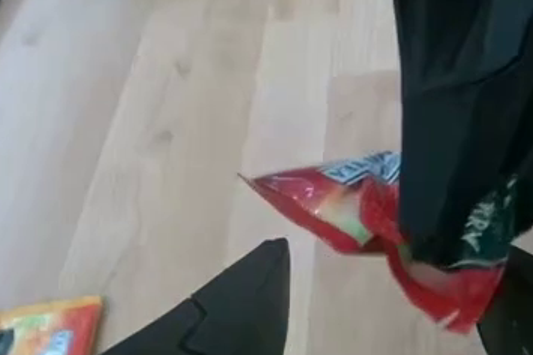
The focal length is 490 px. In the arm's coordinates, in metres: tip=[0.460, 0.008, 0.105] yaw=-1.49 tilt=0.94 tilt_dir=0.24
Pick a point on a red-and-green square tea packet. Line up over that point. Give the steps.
Red-and-green square tea packet: at (362, 212)
Going straight down, the gripper lands at: (374, 247)
Gap right in the picture ≈ -0.001 m
Gap up in the picture ≈ 0.004 m
Picture right, in the arm's axes = (cos(yaw), sin(yaw)) = (cos(-1.49), sin(-1.49)) = (0.081, -0.997)
Picture up, in the arm's axes = (-sin(yaw), cos(yaw)) = (0.997, 0.081)
Move = gap right × picture right + gap up × picture up = -0.001 × (0.081, -0.997) + 0.004 × (0.997, 0.081) = (0.004, 0.001) m
New position = tip + move = (0.460, 0.008) + (0.004, 0.001) = (0.464, 0.009) m
Length of the move = √(0.004² + 0.001²) = 0.004 m
Lined up before the move (within 0.02 m)? 0.004 < 0.02, so yes
